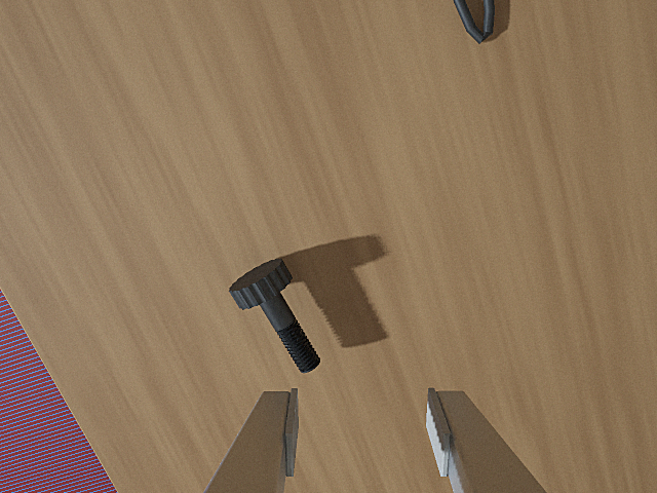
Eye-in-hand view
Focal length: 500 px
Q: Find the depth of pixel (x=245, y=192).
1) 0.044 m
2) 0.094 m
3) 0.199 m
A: 3) 0.199 m
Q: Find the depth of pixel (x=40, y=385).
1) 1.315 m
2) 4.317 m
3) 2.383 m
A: 1) 1.315 m
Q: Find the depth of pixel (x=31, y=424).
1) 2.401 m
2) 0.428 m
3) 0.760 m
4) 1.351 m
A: 4) 1.351 m
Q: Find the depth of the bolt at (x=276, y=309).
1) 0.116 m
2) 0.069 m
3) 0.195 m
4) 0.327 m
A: 3) 0.195 m
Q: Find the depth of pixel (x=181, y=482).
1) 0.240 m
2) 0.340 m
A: 1) 0.240 m
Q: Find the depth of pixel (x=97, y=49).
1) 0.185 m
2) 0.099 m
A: 1) 0.185 m
